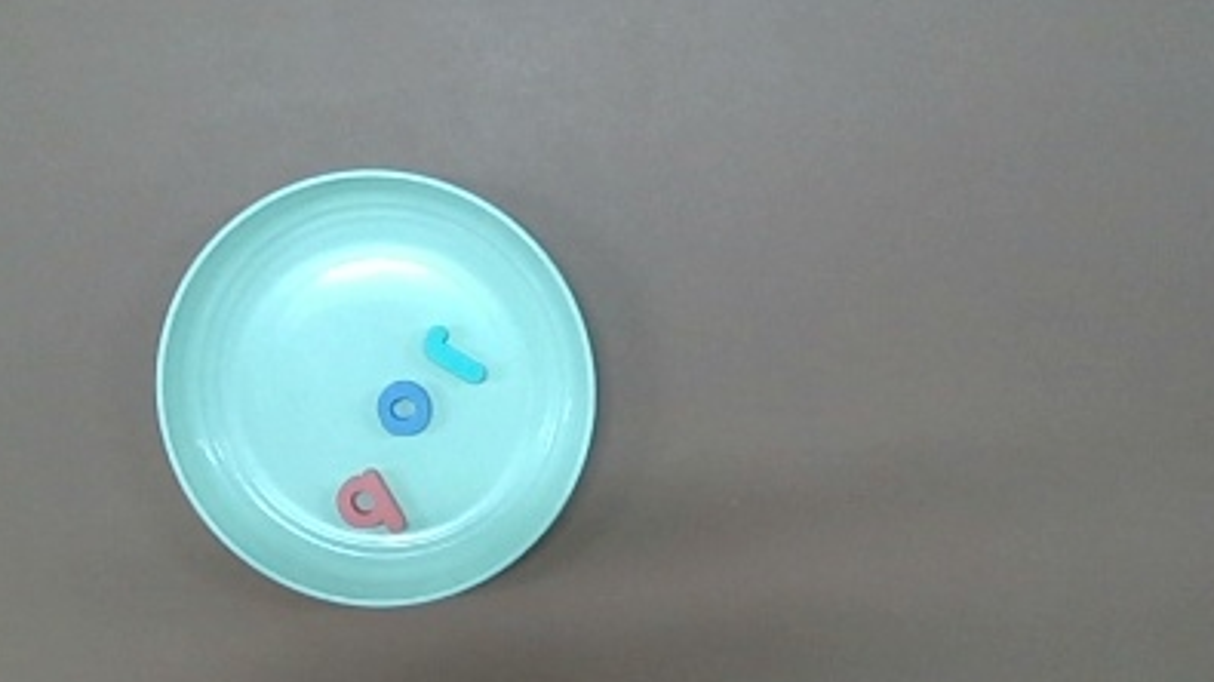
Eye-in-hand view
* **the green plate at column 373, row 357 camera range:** 55.5 cm
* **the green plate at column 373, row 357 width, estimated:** 19.6 cm
